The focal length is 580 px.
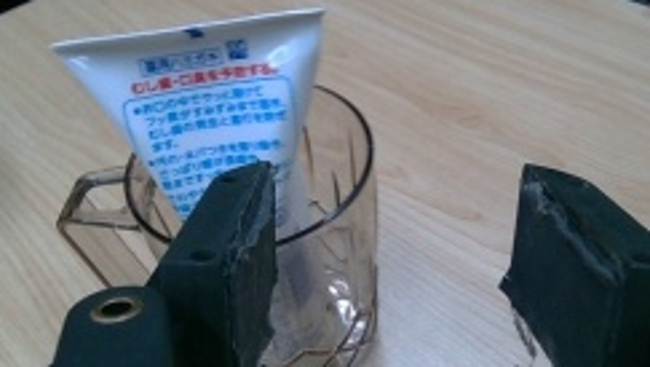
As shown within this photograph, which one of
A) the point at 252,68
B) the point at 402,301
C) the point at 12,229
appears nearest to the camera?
the point at 252,68

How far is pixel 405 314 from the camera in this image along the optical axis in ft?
0.82

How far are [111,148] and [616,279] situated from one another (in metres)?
0.32

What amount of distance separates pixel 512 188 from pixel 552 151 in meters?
0.04

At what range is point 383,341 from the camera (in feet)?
0.80

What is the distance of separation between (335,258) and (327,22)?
11.15 inches

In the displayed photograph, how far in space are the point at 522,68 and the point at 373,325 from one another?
211mm

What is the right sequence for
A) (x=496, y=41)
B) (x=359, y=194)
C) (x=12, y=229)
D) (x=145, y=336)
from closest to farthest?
(x=145, y=336)
(x=359, y=194)
(x=12, y=229)
(x=496, y=41)

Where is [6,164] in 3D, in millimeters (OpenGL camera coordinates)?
(-188, 11, -350)

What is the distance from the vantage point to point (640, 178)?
11.34 inches

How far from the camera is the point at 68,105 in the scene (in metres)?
0.38

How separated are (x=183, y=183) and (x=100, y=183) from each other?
0.07m

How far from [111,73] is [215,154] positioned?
3.0cm

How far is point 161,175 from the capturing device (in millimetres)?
146

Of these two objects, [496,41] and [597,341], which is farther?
[496,41]

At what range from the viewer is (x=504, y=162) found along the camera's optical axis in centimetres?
30.6

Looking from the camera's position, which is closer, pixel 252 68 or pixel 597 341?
pixel 597 341

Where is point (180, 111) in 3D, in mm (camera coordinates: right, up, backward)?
(-35, 17, -142)

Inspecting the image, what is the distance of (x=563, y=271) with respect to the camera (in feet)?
0.28

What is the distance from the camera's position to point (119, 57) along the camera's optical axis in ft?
0.44

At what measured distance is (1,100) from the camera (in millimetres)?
398

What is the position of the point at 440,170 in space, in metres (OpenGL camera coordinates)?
(0.061, 0.007, -0.307)

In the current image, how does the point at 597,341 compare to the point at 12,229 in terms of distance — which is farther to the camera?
the point at 12,229
